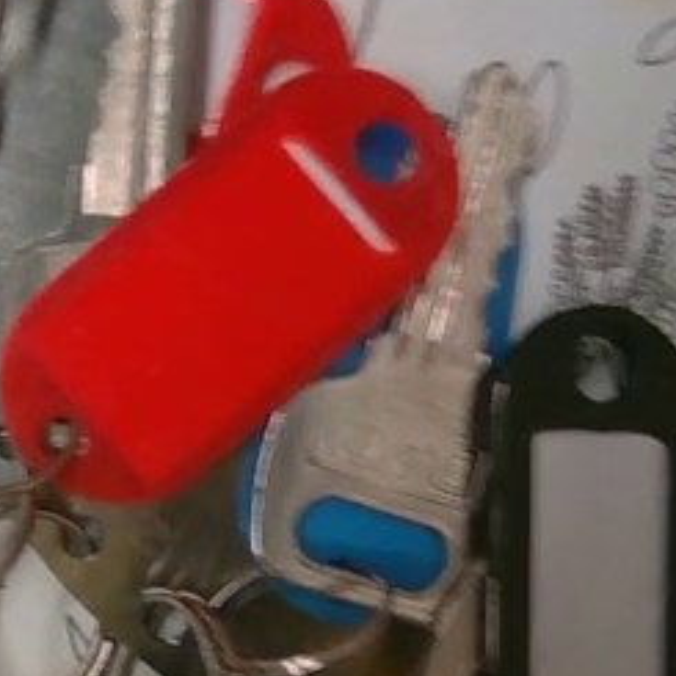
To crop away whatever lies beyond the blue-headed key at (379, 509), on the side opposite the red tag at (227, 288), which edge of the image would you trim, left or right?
Right

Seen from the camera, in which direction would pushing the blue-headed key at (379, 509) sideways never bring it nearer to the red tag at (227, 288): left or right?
Right

